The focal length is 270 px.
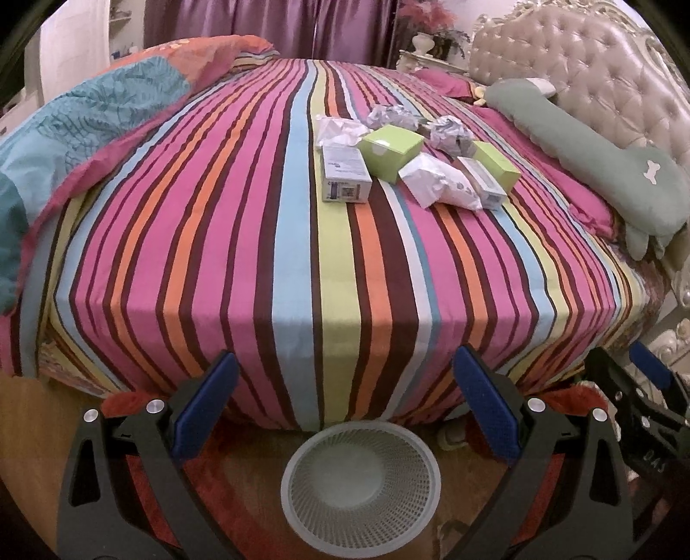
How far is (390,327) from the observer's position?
0.690 feet

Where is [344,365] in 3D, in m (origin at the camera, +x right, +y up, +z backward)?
(-0.001, -0.075, -0.227)

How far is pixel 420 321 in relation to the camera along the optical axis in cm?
21.3

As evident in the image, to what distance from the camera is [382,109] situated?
38.5 cm

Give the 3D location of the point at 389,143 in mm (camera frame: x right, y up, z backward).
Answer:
(53, 165, -287)

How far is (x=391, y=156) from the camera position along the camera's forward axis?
287mm

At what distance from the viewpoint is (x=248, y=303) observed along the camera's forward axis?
19.8 cm

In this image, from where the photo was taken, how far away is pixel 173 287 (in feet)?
0.632

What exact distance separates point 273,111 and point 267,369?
462 mm

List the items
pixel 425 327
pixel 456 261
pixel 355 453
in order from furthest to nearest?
pixel 355 453 → pixel 456 261 → pixel 425 327

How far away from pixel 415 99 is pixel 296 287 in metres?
0.770

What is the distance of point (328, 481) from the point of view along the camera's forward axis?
1.553ft

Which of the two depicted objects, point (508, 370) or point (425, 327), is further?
point (508, 370)

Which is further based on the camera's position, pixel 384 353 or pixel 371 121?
pixel 371 121

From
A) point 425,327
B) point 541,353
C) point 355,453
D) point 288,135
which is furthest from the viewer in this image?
point 355,453

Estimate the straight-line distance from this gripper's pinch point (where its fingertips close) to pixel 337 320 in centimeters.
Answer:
7.4

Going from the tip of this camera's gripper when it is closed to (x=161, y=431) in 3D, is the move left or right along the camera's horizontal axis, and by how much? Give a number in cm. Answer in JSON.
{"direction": "left", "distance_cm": 5.4}

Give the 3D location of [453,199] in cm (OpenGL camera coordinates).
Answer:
(12.4, 9.2, -27.4)

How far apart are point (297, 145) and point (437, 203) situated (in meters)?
0.211

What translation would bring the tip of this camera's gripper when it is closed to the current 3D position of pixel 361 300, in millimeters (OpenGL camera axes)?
(14, 18, -83)

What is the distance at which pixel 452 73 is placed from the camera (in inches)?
44.73

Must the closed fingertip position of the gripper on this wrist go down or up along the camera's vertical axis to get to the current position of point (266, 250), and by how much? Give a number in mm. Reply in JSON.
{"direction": "up", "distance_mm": 61}

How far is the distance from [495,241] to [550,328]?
5.03 inches

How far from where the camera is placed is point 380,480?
48.4 cm

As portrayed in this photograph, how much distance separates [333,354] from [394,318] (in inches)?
2.29

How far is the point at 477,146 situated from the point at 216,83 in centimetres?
76.3

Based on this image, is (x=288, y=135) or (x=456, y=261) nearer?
(x=456, y=261)
